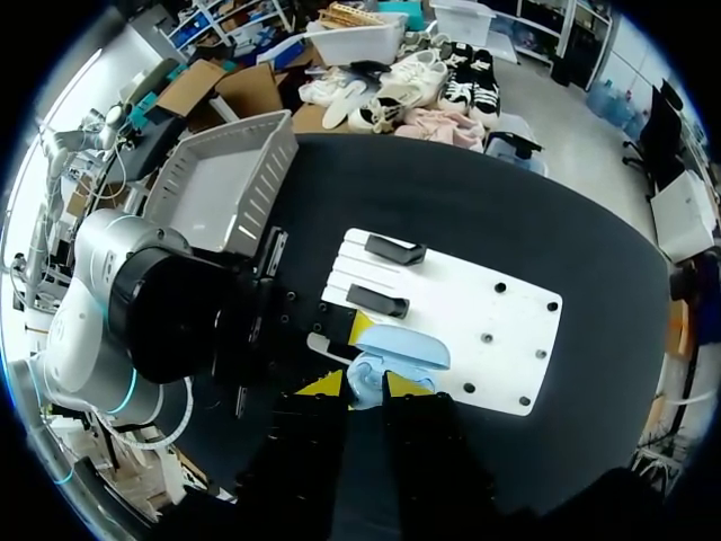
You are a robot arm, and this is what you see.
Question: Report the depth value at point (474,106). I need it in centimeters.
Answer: 53.4 cm.

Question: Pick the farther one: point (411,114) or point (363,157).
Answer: Point (411,114).

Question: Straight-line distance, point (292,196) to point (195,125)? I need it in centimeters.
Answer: 182.5 cm.

